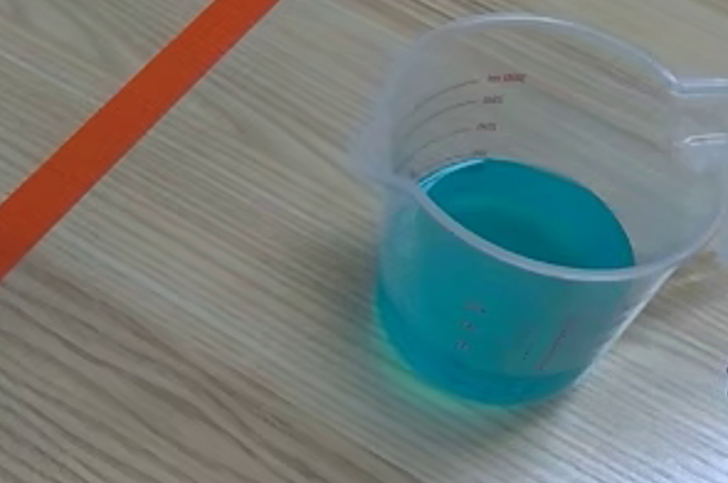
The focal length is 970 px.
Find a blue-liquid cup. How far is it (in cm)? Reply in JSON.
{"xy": [499, 269], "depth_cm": 24.1}
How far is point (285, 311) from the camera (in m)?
0.323
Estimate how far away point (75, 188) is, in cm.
33.5
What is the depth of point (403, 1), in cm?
39.8
